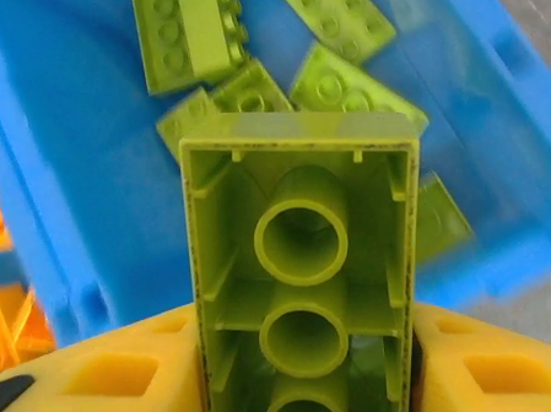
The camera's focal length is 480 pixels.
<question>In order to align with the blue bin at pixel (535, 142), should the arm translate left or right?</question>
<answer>right</answer>
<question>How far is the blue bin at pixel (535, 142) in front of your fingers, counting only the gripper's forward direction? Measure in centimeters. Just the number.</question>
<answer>5.3</answer>
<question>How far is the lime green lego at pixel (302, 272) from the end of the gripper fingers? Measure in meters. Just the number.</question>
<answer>0.025</answer>
